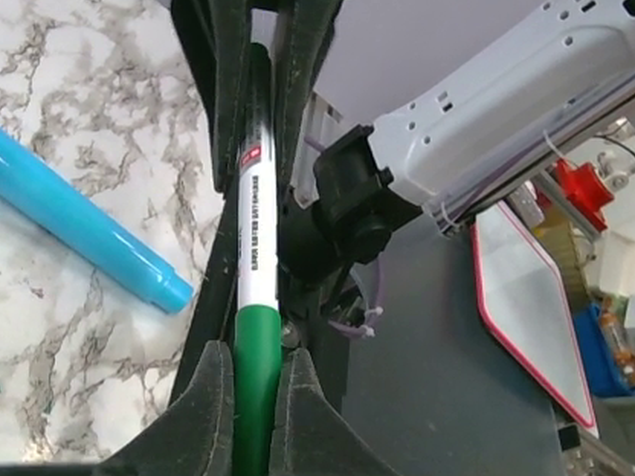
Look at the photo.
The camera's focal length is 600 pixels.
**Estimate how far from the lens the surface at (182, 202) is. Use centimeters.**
I'd say 52.0cm.

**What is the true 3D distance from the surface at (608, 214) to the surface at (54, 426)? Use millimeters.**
Best guess: 3068mm.

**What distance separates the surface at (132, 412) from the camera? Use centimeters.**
Estimated at 37.5cm.

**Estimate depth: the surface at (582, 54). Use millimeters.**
The camera is 390mm from the surface at (582, 54).

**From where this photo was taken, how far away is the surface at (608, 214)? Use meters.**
Roughly 2.966m.

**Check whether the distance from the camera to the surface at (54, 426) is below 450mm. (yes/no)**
yes

